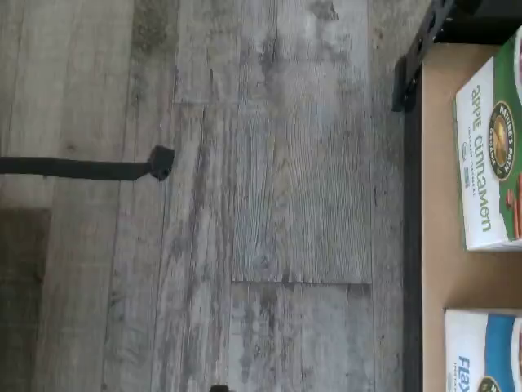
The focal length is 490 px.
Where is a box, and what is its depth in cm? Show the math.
Location: (488, 108)
Opposite edges: (487, 60), (487, 248)
Span in pixels = 248 - 60 = 188 px
True span ≈ 12.7 cm
Distance = focal length · true span / span in pixels = 490 · 12.7 / 188 = 33.1 cm
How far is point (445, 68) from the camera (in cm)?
40.8
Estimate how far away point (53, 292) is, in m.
0.477
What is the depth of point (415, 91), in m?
0.429
